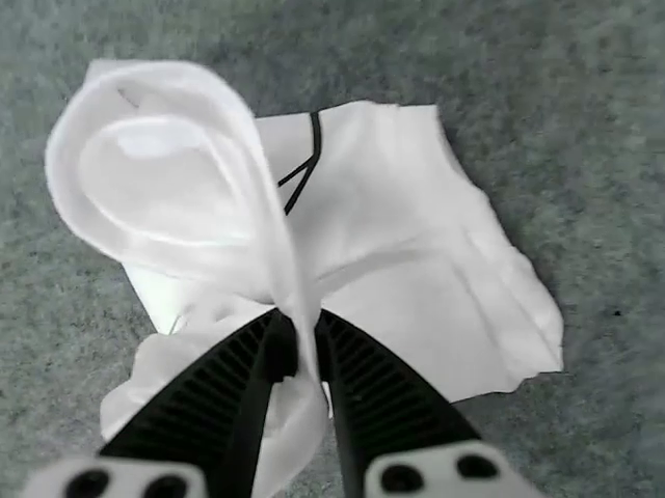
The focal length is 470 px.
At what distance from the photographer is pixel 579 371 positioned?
239mm

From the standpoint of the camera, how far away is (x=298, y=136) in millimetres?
221

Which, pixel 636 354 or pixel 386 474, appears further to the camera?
pixel 636 354

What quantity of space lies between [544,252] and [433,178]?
6.8 centimetres

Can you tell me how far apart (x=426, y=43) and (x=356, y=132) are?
0.172 feet

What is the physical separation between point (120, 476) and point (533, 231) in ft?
0.697

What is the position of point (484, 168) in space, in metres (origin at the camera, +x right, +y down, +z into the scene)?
(0.079, -0.036, 0.227)

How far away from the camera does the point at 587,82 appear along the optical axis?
0.224 metres

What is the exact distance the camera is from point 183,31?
217 mm

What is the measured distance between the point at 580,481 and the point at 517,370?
0.240 ft

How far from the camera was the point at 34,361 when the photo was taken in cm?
23.1

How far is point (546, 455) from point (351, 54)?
0.731 ft

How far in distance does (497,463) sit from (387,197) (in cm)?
15.1

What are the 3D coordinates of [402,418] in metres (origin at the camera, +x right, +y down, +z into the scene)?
(0.016, 0.033, 0.089)

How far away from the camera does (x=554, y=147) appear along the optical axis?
0.744 ft

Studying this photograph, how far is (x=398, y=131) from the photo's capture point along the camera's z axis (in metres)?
0.219

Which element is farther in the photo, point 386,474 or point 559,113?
point 559,113

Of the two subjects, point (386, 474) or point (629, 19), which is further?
point (629, 19)

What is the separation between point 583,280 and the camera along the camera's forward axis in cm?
23.4

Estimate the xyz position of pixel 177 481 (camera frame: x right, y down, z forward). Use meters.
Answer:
(-0.022, 0.036, 0.072)

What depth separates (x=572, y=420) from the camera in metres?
0.241
